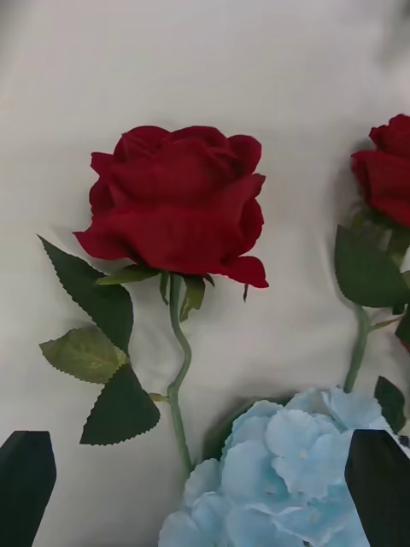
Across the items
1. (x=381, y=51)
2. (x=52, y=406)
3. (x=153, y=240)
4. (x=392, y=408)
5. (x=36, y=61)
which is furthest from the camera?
(x=392, y=408)

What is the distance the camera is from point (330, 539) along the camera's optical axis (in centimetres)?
15.5

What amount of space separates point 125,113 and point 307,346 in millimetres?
194

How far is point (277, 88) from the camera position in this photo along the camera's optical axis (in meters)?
0.202

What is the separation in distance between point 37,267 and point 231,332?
12.2cm

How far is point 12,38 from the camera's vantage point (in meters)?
0.155

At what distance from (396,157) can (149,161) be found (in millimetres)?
144

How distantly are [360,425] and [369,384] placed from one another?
6.9 cm

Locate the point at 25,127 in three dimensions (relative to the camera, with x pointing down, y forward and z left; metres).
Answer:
(-0.072, 0.162, 0.087)

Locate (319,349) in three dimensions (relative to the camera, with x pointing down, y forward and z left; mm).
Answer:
(56, 248, -87)

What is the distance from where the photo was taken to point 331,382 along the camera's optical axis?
0.844 ft

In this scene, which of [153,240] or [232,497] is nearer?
[153,240]

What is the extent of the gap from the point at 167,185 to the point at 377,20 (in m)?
0.207

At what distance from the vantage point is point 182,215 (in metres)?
0.125

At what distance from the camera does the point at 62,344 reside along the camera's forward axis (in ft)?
0.585

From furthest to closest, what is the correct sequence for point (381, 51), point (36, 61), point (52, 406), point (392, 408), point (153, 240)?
point (392, 408), point (381, 51), point (52, 406), point (36, 61), point (153, 240)

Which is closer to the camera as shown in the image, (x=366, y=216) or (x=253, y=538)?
(x=253, y=538)

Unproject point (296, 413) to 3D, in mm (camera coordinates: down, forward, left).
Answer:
(84, 201, -56)

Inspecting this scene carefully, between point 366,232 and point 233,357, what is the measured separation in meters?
0.121

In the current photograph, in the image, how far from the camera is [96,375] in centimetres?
18.8

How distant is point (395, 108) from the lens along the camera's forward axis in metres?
0.234

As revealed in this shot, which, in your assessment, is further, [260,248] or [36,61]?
[260,248]

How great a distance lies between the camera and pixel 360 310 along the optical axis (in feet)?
0.835
